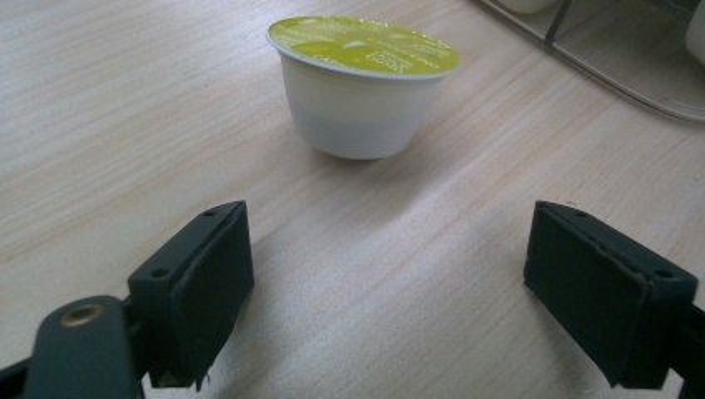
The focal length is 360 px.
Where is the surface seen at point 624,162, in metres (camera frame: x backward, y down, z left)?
(-0.125, -0.013, -0.095)

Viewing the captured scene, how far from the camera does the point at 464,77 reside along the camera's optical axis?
145 millimetres

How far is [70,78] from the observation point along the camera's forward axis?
0.473 feet

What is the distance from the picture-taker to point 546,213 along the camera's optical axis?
83 mm

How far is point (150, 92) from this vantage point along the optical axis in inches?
5.54

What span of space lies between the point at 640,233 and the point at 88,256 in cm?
17.1

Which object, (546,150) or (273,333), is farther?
(546,150)

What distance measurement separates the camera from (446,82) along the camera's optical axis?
14.4cm

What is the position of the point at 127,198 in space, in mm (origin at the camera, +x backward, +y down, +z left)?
(-118, 0, 74)

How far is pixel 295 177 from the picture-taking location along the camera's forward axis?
0.401 feet

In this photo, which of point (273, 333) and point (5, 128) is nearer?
point (273, 333)

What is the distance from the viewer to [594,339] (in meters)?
0.070

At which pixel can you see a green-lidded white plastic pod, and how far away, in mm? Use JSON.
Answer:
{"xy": [363, 85], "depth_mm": 87}

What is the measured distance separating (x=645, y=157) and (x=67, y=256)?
194 millimetres

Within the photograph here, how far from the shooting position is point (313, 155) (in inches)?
4.99

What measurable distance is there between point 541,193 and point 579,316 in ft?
0.178

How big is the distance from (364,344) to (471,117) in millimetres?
90
